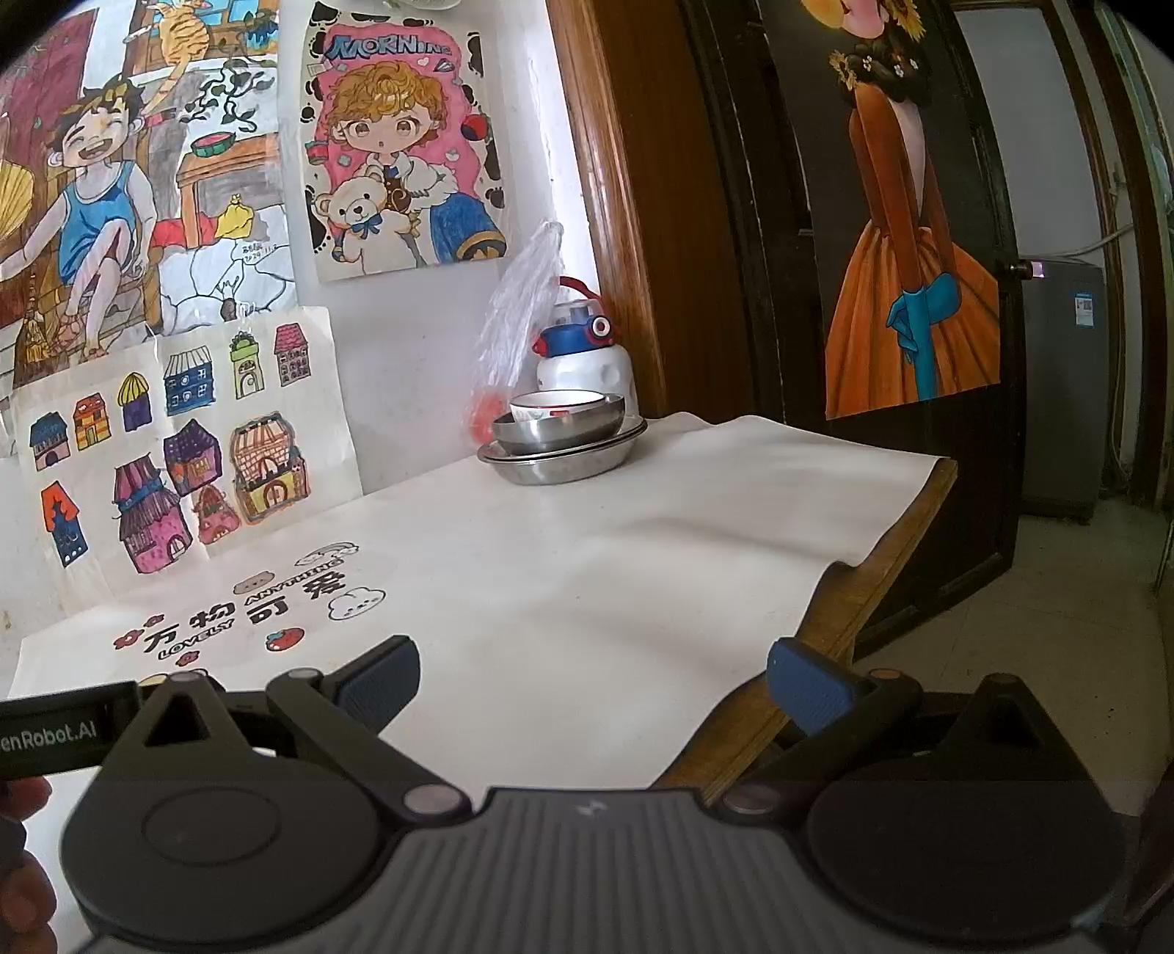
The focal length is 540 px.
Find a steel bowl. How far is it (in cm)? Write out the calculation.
Location: (588, 425)
Opposite edges: (496, 439), (623, 415)
Size in pixels = sqrt((623 - 496)^2 + (439 - 415)^2) = 129 px
True size: about 11.9 cm
Depth = focal length * true size / size in pixels = 540 * 11.9 / 129 = 49.8 cm
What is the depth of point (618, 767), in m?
0.173
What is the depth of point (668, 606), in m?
0.266
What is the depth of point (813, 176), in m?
0.723
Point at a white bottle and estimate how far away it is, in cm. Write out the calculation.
Location: (580, 352)
Opposite edges: (537, 368), (628, 354)
Size in pixels = sqrt((628 - 537)^2 + (368 - 354)^2) = 92 px
True size: about 10.6 cm
Depth = focal length * true size / size in pixels = 540 * 10.6 / 92 = 62.2 cm
